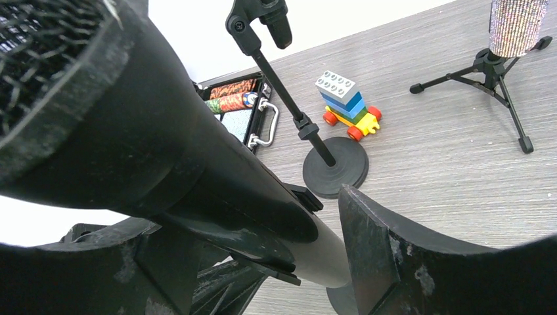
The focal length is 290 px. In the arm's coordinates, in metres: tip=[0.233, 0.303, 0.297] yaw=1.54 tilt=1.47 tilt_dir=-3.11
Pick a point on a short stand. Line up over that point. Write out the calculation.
Short stand: at (488, 65)
Where the gripper would land: (382, 279)
Gap right in the picture ≈ 0.193 m
Gap up in the picture ≈ 0.238 m
Picture right, in the arm's axes = (cos(yaw), sin(yaw)) = (cos(1.54), sin(1.54)) = (0.031, 1.000)
Picture up, in the arm's axes = (-sin(yaw), cos(yaw)) = (-1.000, 0.031)
Move = gap right * picture right + gap up * picture up = 0.193 * (0.031, 1.000) + 0.238 * (-1.000, 0.031) = (-0.232, 0.200) m
Target = tip + move = (0.233, 0.303) + (-0.232, 0.200) = (0.001, 0.503) m
Distance to move = sqrt((-0.232)^2 + 0.200^2) = 0.306 m
Lined up before moving (within 0.02 m)? 0.306 >= 0.02, so no
